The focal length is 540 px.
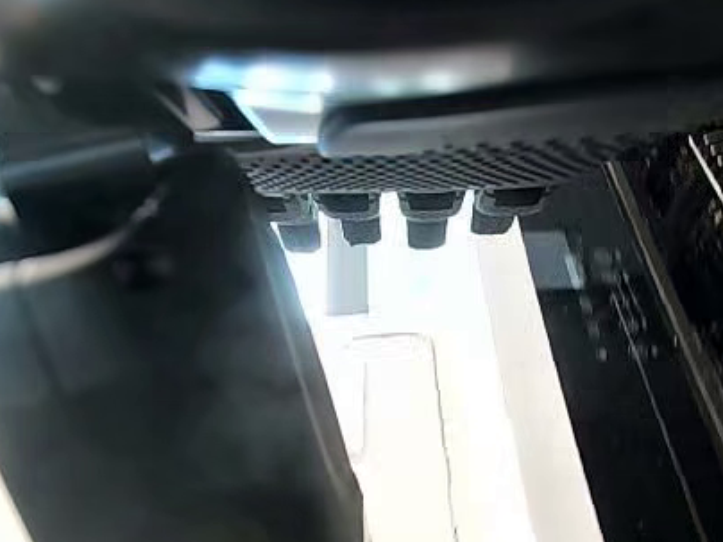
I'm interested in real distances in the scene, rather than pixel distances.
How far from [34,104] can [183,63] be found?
0.051ft

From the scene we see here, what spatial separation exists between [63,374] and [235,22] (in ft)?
0.114

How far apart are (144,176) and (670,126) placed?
0.054 m

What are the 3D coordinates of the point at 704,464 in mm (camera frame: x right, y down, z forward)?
(233, 131, 342)

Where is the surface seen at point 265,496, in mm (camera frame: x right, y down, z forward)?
(-11, 25, 59)

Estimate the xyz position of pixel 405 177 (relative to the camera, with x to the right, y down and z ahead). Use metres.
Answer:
(0.007, -0.014, 0.086)

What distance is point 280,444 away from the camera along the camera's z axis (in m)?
0.060

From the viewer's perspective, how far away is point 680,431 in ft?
1.173

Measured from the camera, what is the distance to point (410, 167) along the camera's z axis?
82 millimetres

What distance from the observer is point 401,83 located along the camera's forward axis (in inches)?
2.09

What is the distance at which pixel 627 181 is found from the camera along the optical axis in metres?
0.530

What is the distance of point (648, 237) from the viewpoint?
18.99 inches

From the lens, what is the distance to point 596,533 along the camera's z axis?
29.0 cm

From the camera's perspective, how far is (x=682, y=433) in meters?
0.357

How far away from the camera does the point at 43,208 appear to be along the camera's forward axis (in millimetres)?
53

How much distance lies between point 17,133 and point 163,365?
0.025 metres
